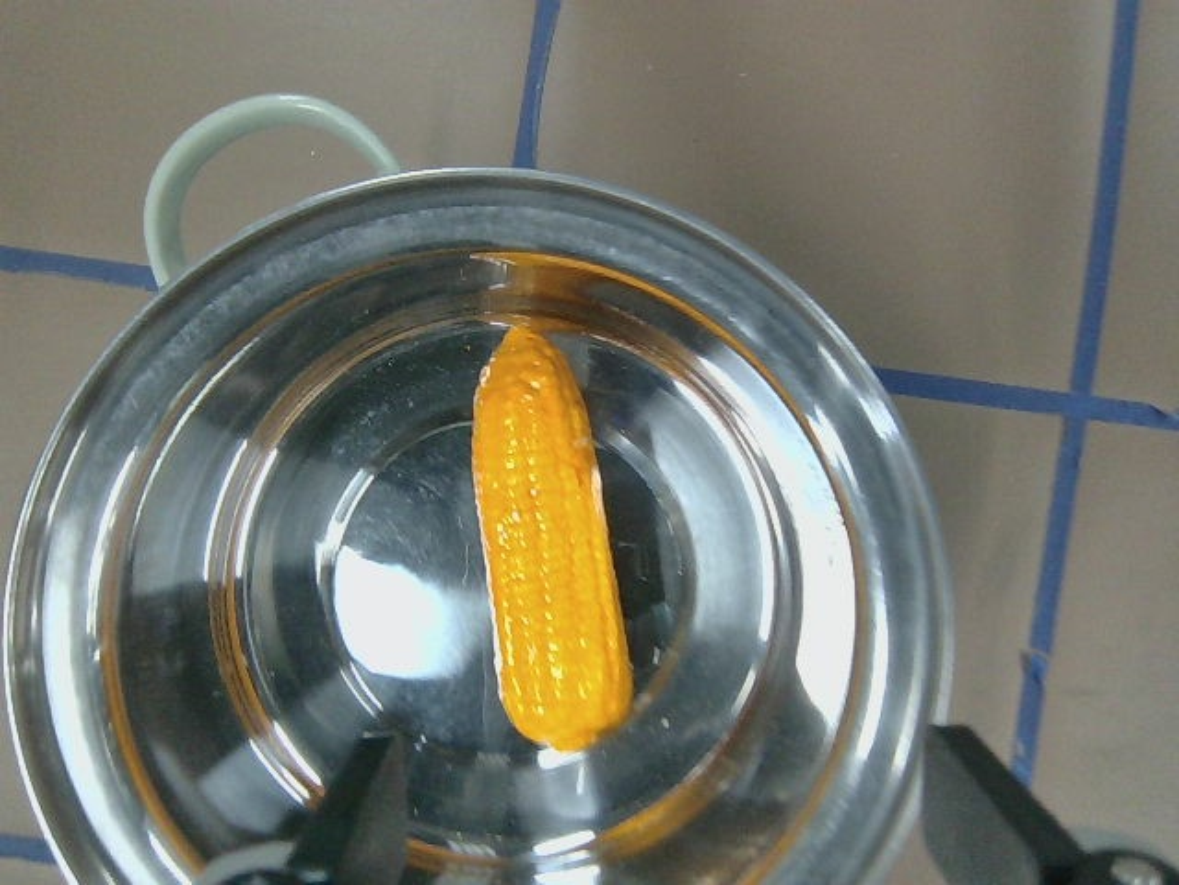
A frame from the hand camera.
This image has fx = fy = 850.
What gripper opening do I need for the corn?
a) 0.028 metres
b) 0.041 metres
b)
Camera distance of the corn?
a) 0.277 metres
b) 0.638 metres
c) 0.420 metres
a)
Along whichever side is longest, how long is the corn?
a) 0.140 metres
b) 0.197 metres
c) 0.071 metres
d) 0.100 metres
a)
